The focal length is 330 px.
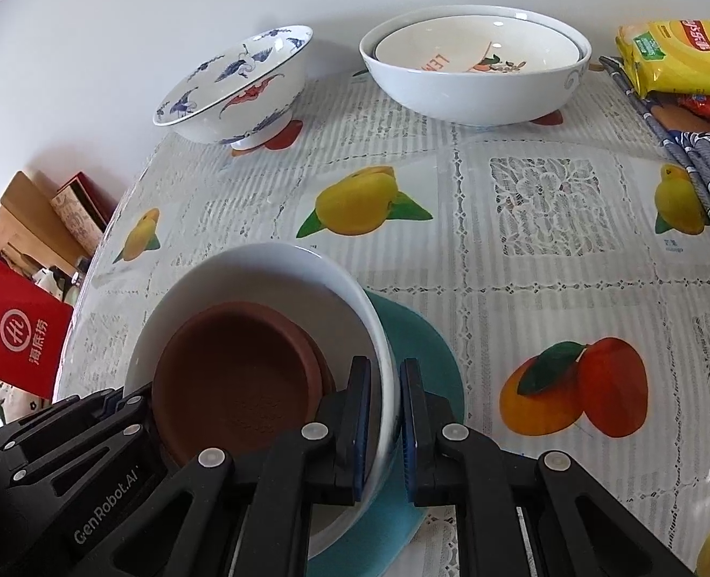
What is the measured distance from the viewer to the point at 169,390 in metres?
0.116

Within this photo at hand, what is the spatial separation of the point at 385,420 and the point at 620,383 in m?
0.130

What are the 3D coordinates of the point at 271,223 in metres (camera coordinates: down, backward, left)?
(-0.047, -0.238, 0.062)

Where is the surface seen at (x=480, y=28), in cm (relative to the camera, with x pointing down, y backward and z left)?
(-26.9, -24.6, -12.2)

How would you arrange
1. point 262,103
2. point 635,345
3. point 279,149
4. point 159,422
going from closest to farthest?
point 159,422, point 635,345, point 262,103, point 279,149

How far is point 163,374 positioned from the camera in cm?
11.8

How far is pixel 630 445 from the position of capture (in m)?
0.107

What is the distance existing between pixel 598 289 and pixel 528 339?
5.4 centimetres

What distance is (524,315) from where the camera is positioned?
0.157m

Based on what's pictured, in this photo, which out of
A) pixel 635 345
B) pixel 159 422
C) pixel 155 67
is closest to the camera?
pixel 159 422

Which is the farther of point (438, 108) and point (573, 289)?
point (438, 108)

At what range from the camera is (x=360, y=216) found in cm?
21.3

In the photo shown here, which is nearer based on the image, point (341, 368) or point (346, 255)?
point (341, 368)

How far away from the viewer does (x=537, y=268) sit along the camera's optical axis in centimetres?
16.6

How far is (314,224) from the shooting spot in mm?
221

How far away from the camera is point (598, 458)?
0.111 meters

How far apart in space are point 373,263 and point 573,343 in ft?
0.405

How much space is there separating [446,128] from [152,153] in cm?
41.8

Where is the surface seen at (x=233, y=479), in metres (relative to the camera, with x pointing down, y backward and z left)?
(0.045, -0.066, 0.030)

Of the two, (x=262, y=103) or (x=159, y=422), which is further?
(x=262, y=103)

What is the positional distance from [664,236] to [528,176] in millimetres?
107

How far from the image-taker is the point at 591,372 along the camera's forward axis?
13.2 centimetres

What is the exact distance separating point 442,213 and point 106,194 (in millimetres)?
730
